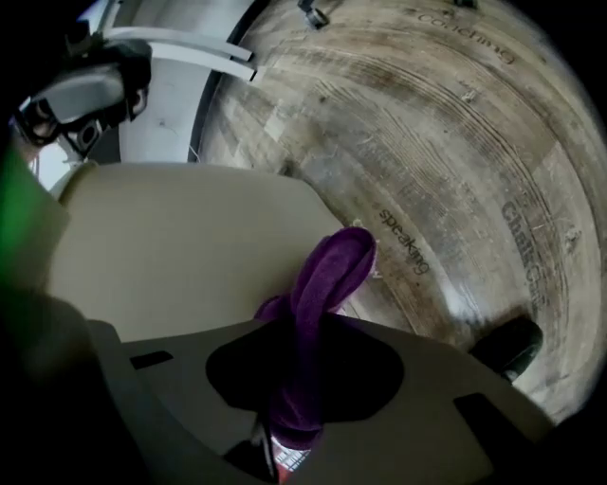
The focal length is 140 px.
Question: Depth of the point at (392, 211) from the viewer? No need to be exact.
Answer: Approximately 0.20m.

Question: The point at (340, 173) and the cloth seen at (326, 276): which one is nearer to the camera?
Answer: The cloth seen at (326, 276).

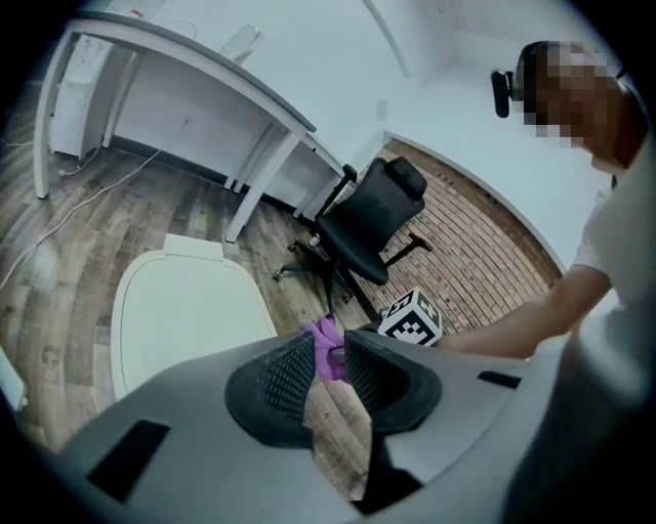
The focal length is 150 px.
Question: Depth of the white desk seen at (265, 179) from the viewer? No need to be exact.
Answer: Approximately 0.66m.

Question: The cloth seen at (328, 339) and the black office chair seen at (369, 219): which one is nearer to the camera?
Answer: The cloth.

